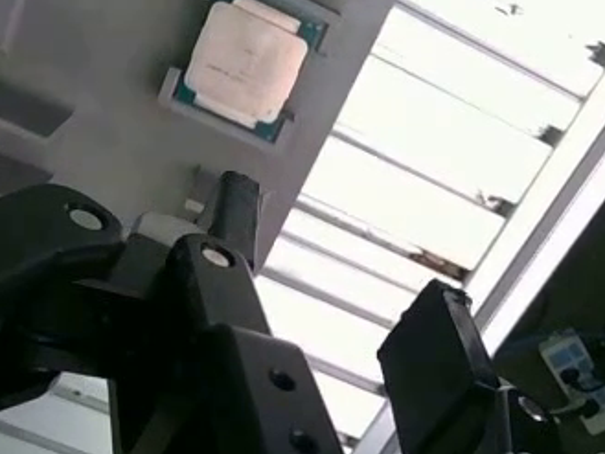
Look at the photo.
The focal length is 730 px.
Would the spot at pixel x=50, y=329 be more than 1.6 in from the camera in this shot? Yes
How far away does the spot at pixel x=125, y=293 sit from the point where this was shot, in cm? 10.4
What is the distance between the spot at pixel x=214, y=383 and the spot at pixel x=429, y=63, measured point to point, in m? 0.268
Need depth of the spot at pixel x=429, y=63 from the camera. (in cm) 32.9
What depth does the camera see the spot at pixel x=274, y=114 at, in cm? 31.5
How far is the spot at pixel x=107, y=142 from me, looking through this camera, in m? 0.334
